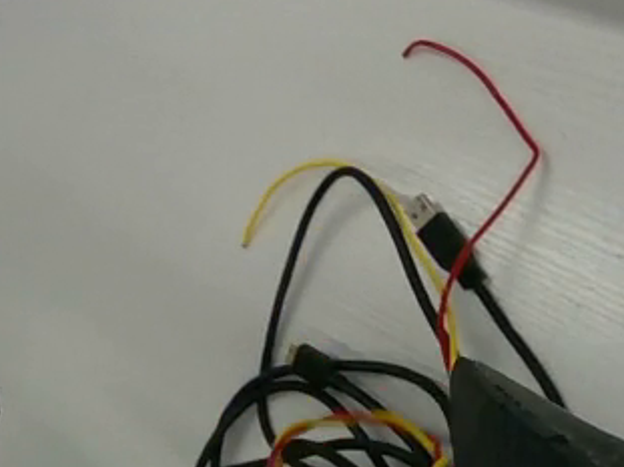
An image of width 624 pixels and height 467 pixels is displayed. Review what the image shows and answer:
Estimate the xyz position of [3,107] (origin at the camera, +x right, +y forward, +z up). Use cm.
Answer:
(-21.8, 54.9, 8.9)

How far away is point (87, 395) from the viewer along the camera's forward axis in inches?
18.12

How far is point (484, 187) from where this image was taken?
1.190 feet

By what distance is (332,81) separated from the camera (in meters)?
0.414

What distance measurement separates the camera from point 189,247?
17.39 inches

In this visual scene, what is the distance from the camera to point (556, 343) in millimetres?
334

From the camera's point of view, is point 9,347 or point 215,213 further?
point 9,347

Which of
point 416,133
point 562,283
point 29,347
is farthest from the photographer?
point 29,347

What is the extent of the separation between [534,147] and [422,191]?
2.12 inches

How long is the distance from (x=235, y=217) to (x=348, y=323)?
90 millimetres

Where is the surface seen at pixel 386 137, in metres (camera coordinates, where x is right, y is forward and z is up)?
(0.035, 0.393, 0.046)

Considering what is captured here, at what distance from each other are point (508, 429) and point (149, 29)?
1.382 ft

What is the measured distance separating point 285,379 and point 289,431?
26mm

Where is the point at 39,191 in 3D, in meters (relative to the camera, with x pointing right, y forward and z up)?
(-0.181, 0.515, 0.028)

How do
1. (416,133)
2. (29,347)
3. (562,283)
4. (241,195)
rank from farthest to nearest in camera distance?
(29,347), (241,195), (416,133), (562,283)

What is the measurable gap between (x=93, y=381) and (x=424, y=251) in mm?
217

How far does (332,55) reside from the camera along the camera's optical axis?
0.417 m

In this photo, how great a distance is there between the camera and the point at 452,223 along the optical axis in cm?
36.2

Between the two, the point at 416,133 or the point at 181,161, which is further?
the point at 181,161

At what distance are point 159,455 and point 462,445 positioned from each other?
1.030 feet

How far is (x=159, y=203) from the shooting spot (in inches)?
18.07

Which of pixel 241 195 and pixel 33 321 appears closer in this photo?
pixel 241 195

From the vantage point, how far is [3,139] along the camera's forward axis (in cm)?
54.3
